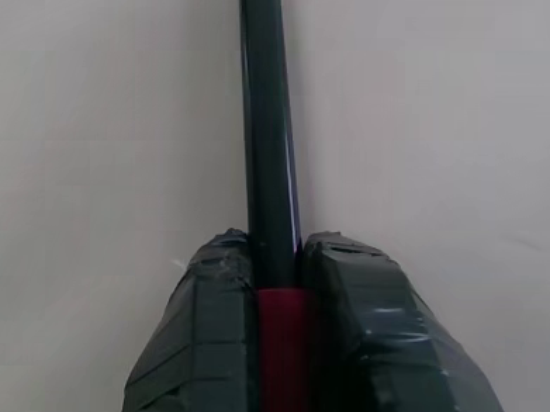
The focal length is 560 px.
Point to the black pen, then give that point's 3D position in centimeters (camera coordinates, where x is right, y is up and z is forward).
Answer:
[267,139], at (-0.1, 1.2, 10.0)

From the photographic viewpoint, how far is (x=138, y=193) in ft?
0.345

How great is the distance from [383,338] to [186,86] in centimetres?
7.2

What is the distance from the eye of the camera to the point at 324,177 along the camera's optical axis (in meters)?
0.109

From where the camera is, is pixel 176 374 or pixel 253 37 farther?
pixel 253 37

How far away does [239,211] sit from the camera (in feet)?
0.345

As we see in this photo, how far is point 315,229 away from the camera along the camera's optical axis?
10.5 centimetres

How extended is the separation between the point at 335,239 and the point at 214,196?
0.089ft

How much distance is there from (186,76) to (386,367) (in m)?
0.078

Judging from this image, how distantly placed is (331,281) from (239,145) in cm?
4.4

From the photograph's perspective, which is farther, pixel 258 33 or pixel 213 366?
pixel 258 33

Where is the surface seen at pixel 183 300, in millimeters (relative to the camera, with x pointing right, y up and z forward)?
(-12, -13, 73)

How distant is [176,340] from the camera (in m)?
0.066

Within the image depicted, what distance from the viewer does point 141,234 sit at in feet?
0.333

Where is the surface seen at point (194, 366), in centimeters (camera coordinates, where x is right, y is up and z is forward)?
(-0.9, -1.8, 6.1)

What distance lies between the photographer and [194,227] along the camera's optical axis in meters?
0.103

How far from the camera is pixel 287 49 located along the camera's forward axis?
0.121 m

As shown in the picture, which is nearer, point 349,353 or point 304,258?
point 349,353
